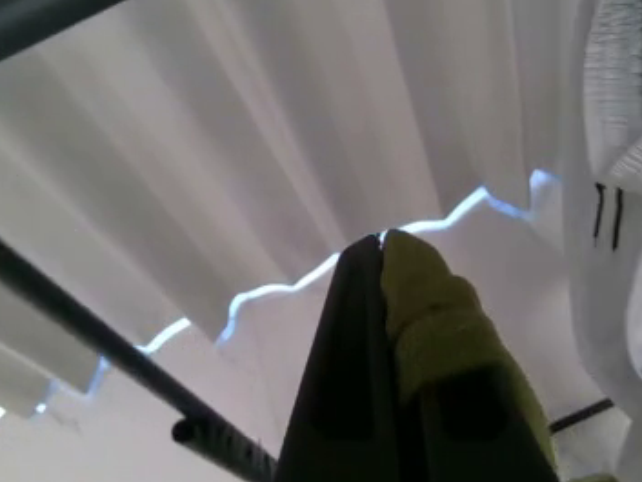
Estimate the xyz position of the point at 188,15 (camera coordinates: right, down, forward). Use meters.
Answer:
(-0.208, -0.355, 0.951)

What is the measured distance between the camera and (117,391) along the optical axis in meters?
1.520

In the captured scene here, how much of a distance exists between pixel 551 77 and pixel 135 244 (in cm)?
93.4

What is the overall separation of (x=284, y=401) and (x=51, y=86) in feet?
2.655

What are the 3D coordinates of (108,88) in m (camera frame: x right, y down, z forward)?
(-0.357, -0.257, 1.012)

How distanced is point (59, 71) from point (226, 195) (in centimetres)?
41.1

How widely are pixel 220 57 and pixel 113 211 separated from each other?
15.27 inches

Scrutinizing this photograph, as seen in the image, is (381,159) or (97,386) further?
(97,386)

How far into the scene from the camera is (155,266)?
4.310 feet

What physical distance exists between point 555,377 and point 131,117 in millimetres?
971

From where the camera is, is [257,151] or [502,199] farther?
[502,199]

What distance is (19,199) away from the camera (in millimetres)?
1110

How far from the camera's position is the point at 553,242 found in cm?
137.9

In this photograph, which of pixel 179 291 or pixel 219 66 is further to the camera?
pixel 179 291

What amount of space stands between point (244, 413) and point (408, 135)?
735mm

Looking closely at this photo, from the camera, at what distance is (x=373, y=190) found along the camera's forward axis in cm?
135.7

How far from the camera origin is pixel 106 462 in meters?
1.410

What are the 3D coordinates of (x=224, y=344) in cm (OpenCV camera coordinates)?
(-24.3, 26.7, 150.2)

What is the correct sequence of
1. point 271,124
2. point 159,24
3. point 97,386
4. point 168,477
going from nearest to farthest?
point 159,24 → point 271,124 → point 168,477 → point 97,386

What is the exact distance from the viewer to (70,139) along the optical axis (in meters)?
1.058

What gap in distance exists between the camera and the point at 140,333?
4.969ft

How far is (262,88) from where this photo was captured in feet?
3.564

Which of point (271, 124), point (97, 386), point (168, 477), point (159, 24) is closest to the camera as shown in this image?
point (159, 24)
